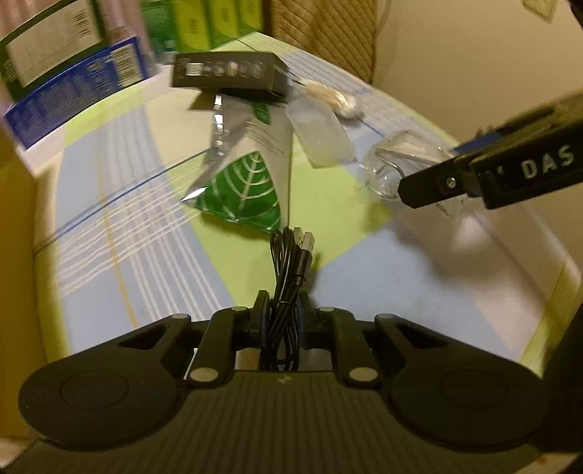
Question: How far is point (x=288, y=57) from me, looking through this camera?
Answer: 0.405 m

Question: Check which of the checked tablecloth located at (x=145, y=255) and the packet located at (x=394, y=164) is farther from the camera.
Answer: the checked tablecloth

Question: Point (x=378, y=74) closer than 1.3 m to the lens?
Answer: yes

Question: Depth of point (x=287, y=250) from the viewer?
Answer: 0.155 m

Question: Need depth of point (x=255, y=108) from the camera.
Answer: 0.243 m

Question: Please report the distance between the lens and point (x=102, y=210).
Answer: 0.230 m

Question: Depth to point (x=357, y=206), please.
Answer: 0.227 m

